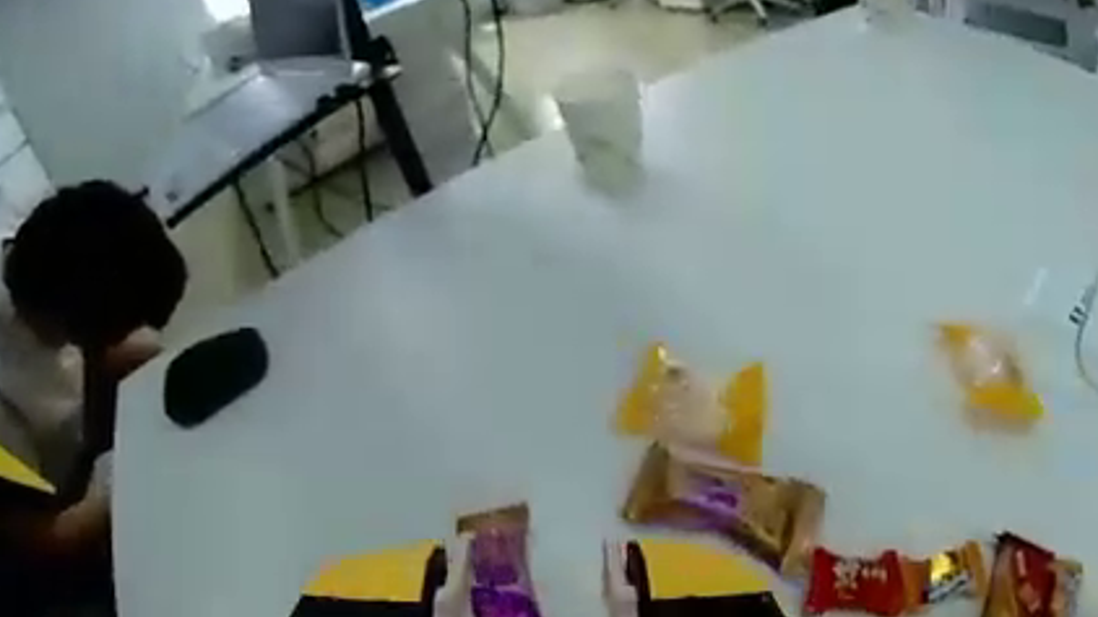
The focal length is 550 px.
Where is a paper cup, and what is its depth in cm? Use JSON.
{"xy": [599, 105], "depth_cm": 39.7}
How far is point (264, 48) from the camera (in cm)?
68.4
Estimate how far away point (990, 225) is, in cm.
30.4
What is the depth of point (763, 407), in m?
0.250
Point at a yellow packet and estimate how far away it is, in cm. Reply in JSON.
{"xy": [669, 404], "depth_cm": 26.1}
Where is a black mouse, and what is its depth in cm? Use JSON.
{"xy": [225, 365], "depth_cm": 36.7}
